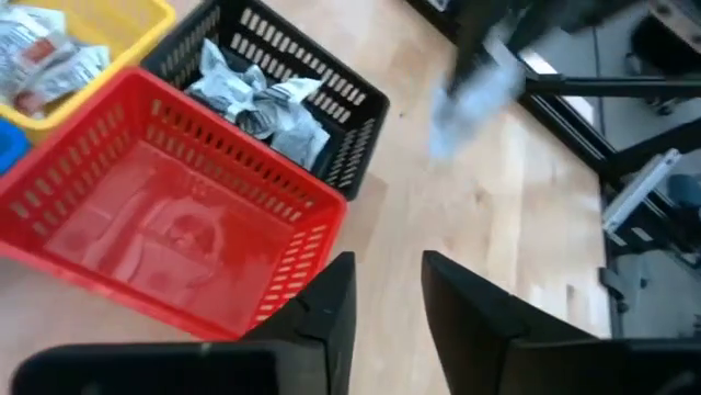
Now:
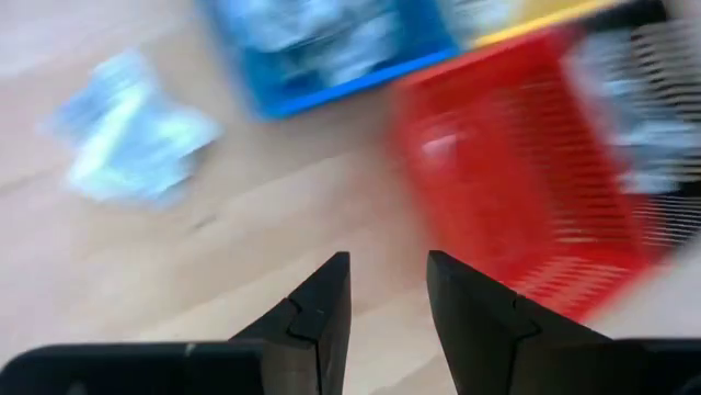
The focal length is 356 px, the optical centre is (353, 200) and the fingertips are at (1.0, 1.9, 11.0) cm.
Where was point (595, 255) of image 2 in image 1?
[310, 221]
